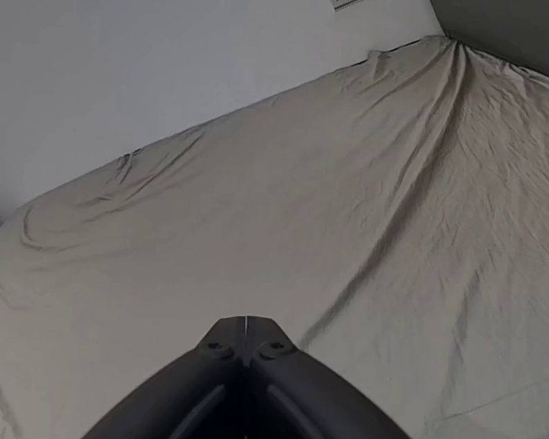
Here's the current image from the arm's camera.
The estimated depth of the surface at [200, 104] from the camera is 54.5 in.
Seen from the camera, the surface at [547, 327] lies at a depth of 14.0 in.
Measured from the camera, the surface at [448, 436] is 12.8 in away.
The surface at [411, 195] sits 24.6 in from the camera.
